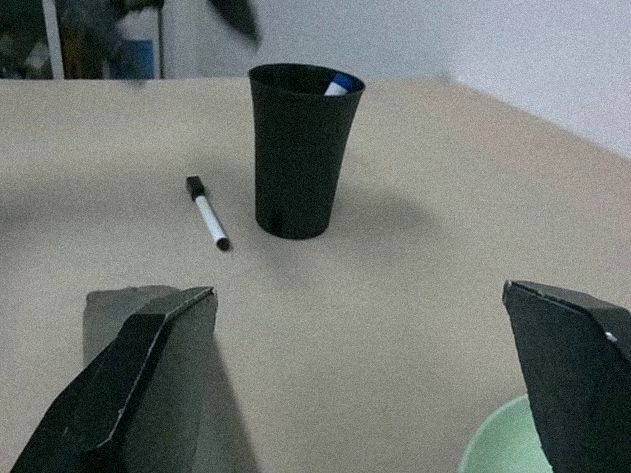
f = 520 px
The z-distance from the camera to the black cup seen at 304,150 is 33.3 cm.
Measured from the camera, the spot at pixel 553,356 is 8.5 cm away.
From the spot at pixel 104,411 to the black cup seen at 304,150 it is 28.2 cm.
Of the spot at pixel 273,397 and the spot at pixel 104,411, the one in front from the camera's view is the spot at pixel 104,411.
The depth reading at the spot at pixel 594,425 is 7.3 cm.
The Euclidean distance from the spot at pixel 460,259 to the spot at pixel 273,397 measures 19.8 cm.
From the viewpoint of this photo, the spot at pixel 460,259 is 38.8 cm away.
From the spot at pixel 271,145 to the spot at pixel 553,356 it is 27.5 cm.
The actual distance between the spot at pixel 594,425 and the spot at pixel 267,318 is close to 23.9 cm.
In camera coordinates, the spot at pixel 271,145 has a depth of 33.9 cm.
